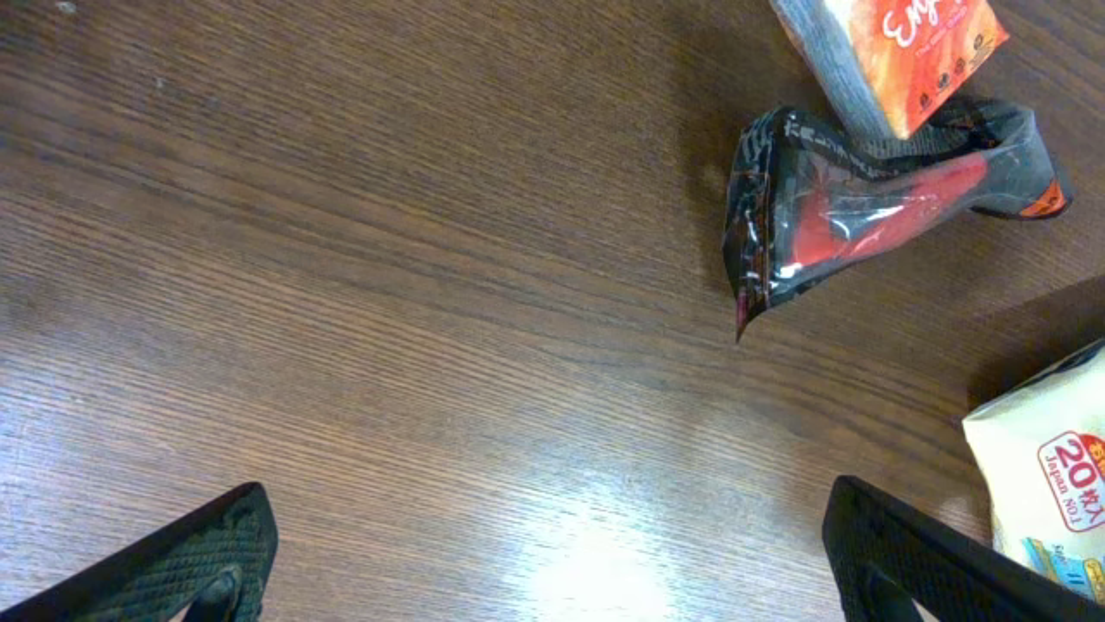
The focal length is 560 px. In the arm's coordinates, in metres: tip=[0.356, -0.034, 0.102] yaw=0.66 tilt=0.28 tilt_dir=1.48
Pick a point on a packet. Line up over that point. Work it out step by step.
Packet: pixel (838, 197)
Where the gripper would land: (492, 329)
Gap right in the image: about 0.112 m
Gap up in the image: about 0.048 m
Image right, in the arm's axes = (cos(yaw), sin(yaw)) = (cos(0.66), sin(0.66)) = (0.790, 0.613)
Image up, in the arm's axes = (-sin(yaw), cos(yaw)) = (-0.613, 0.790)
Move = gap right * image right + gap up * image up = 0.112 * (0.790, 0.613) + 0.048 * (-0.613, 0.790) = (0.059, 0.107) m
Target = tip + move = (0.356, -0.034) + (0.059, 0.107) = (0.415, 0.073) m
Length of the move = sqrt(0.059^2 + 0.107^2) = 0.122 m
Lined up already (within 0.02 m)? 0.122 >= 0.02, so no
